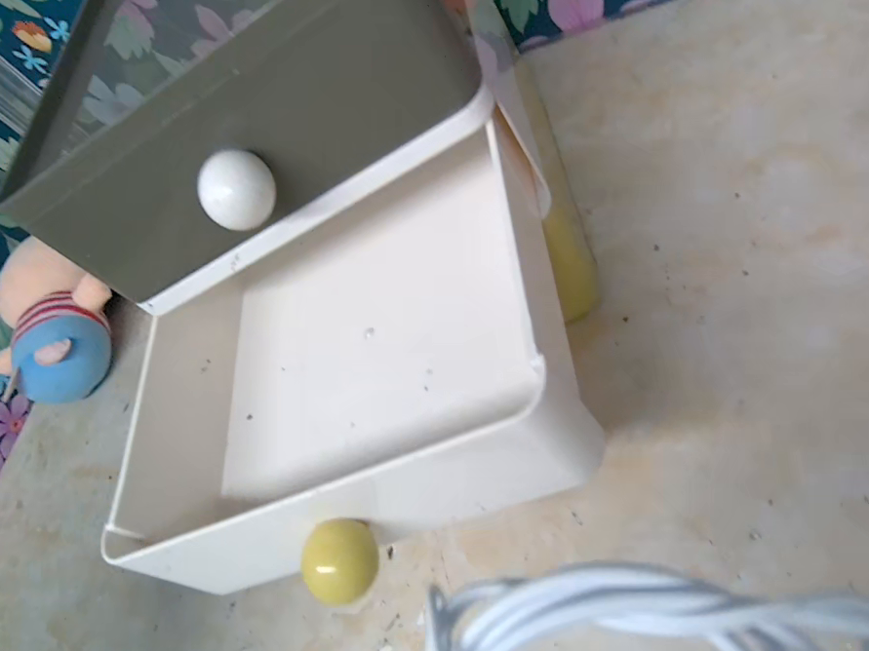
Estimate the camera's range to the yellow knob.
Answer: 23.2 cm
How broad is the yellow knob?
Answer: 2.7 cm
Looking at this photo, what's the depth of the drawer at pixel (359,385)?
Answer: 30.6 cm
